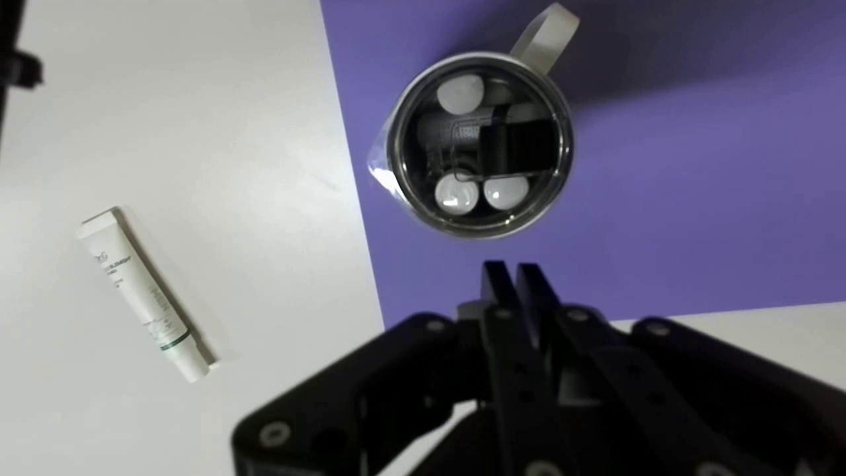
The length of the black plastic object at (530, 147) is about 4 centimeters.
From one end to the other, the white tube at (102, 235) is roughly 14 centimeters.
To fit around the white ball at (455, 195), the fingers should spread 2 centimeters.
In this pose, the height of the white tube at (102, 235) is 2 centimeters.
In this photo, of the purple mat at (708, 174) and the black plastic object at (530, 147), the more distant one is the purple mat.
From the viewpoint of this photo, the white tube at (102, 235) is 35 centimeters away.
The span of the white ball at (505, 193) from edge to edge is 2 centimeters.
